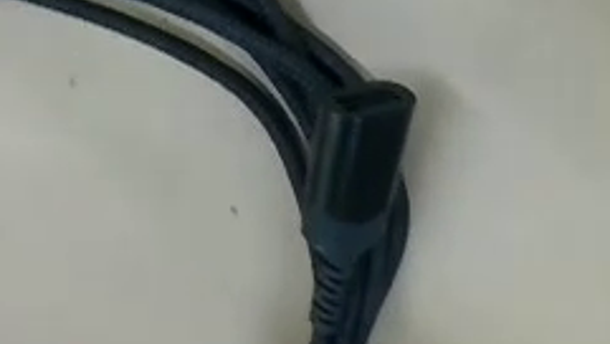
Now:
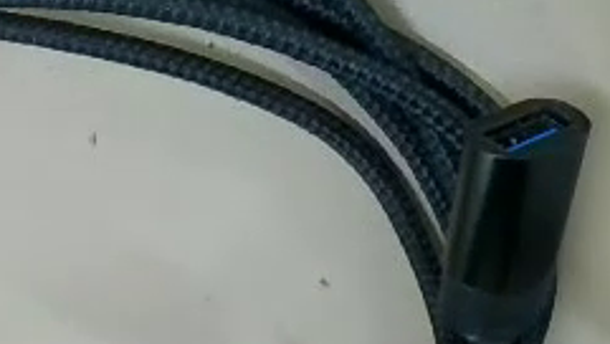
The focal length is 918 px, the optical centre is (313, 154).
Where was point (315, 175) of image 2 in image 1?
[233, 126]
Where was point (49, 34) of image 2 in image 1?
out of view
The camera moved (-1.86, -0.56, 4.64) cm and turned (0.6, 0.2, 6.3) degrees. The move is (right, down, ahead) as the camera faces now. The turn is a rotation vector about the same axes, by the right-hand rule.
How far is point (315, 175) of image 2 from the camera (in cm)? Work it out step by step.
Same point in image 1: (233, 126)
Lens distortion: small
Without the rotation = (233, 126) rotated by (-0.6, -0.2, -6.3) degrees = (228, 145)
Shift in x = 228 - 315 = -87 px
Pixels from centre = 228 - 313 = -85 px
Depth = (focal length × move right - pixels from centre × move ahead) / shift = (918 × (-1.86) - (-85) × 4.64) / (-87) = (-1707.48 - (-394.4)) / (-87) = -1313.08 / (-87) = 15.1 cm
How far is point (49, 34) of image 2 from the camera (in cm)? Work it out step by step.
Same point in image 1: out of view, so can't triangulate
Depth by eye ≈ 14.3 cm
